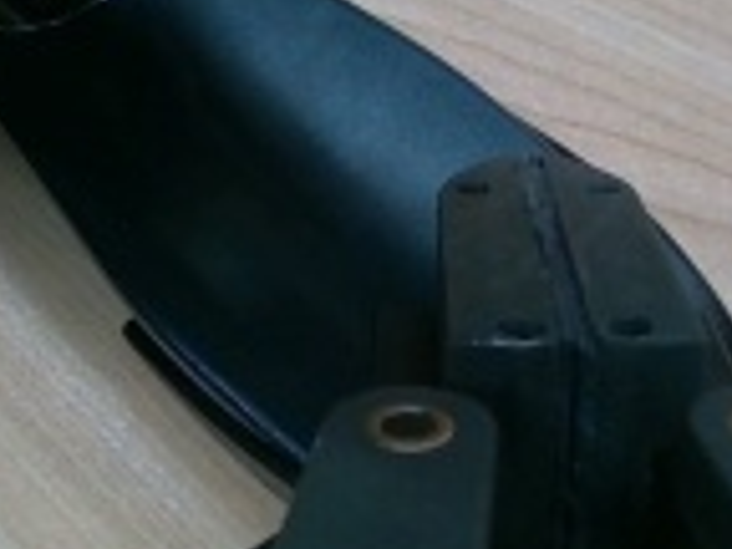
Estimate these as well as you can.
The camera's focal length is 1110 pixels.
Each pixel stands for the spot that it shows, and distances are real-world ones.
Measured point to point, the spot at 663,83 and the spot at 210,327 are 3 inches apart.
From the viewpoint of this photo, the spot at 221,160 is 5 inches away.
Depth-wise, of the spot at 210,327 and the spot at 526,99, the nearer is the spot at 210,327.
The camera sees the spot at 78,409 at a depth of 5 inches.
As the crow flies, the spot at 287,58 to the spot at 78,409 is 2 inches.
